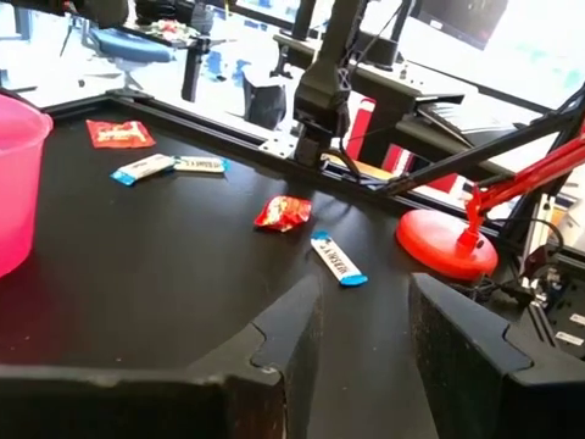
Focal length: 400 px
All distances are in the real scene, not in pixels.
Input: If I drew a straight line from point (163, 84) to point (152, 62), how long would it be?
Output: 0.8 feet
Input: If I drew a straight line from point (168, 27) to point (229, 85), how long would it be?
Output: 4.5 feet
Input: If I drew a straight line from point (84, 256) to point (416, 217), how long would it be?
Output: 1.4 feet
Input: Give me the range from the camera to point (416, 217).
Output: 1.9 feet
